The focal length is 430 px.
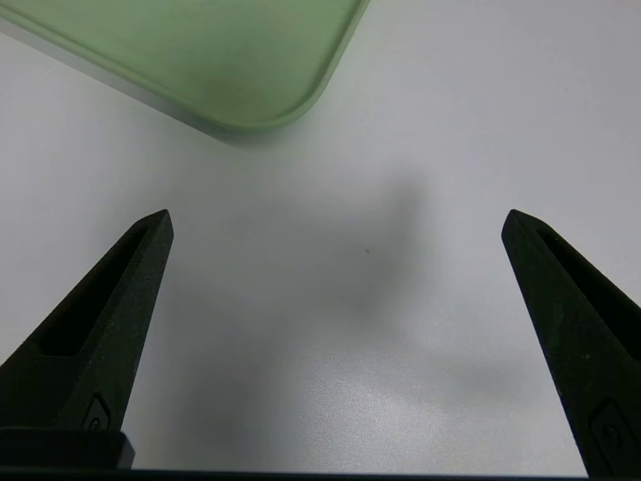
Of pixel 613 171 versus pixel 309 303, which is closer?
pixel 309 303

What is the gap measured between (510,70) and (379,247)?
0.347ft

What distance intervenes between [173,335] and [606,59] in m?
0.239

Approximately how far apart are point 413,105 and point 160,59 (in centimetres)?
11.5

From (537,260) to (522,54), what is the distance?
0.149m

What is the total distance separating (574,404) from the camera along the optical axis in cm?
8.6

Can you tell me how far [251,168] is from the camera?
0.188m

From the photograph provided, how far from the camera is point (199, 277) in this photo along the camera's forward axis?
0.181 metres

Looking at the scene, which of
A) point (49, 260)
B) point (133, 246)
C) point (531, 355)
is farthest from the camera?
point (531, 355)

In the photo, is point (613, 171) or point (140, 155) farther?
point (613, 171)

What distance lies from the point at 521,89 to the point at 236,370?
182 millimetres

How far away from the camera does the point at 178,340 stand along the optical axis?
0.177 m

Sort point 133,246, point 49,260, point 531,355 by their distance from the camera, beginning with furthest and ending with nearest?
point 531,355, point 49,260, point 133,246

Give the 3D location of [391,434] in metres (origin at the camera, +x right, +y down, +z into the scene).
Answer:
(0.030, 0.082, 0.183)

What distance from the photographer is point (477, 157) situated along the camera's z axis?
7.93 inches

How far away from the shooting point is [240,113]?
0.188 metres

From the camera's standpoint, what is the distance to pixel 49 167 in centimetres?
17.8

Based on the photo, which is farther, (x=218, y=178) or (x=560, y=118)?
(x=560, y=118)

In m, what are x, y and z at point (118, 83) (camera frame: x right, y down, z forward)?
(-0.089, -0.069, 0.185)

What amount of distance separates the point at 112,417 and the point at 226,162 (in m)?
0.130

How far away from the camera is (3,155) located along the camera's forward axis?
0.176m

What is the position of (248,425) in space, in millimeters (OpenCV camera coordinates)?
(-30, 77, 177)

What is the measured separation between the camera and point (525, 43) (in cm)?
21.0
